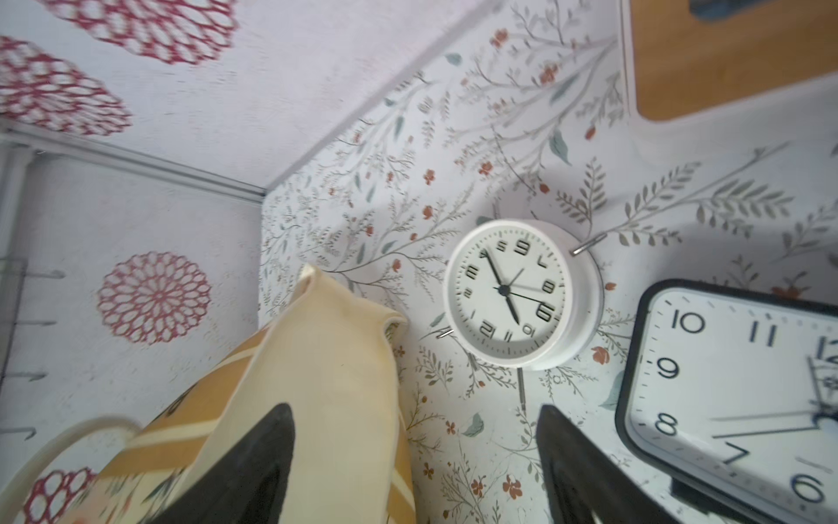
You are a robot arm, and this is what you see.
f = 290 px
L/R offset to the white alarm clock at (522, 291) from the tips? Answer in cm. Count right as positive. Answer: +7.7
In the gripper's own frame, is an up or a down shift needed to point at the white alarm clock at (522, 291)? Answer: down
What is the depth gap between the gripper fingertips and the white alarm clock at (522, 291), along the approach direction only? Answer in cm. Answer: 12.0
